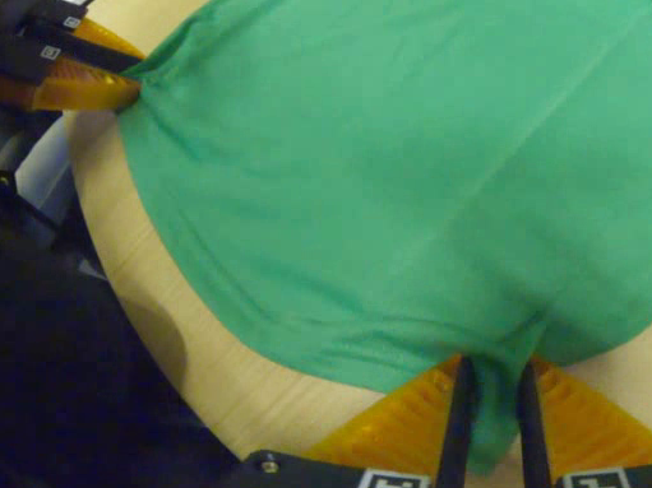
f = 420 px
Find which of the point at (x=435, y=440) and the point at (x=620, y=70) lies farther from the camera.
point at (x=620, y=70)
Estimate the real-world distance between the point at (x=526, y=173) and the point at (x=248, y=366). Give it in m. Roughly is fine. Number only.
0.16
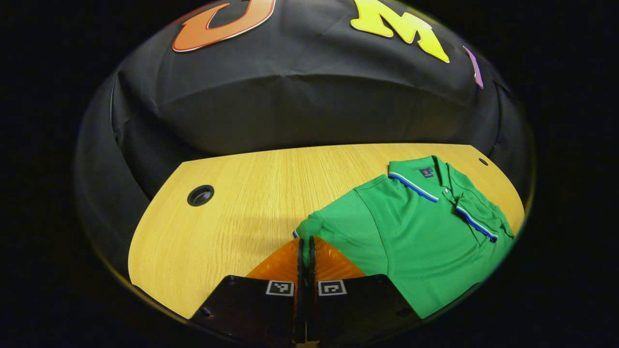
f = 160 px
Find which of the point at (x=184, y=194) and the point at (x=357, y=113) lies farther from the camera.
point at (x=357, y=113)
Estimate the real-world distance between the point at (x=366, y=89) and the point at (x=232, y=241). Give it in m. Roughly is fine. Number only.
0.36
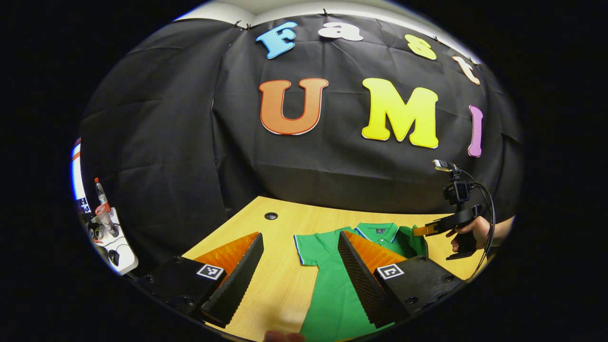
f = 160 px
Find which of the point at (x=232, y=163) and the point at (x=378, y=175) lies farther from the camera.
point at (x=232, y=163)
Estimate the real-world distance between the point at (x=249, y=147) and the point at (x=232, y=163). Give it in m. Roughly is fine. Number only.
0.14
